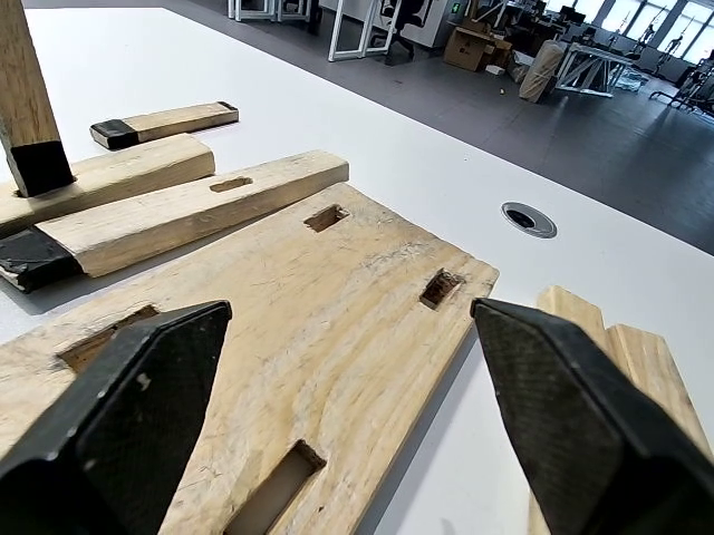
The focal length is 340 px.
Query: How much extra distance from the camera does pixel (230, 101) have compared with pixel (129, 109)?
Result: 6.0 cm
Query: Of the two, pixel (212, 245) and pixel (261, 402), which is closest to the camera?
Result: Pixel (261, 402)
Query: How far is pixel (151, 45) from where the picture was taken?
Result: 43.9 cm
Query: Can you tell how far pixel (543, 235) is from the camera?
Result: 32.6 cm
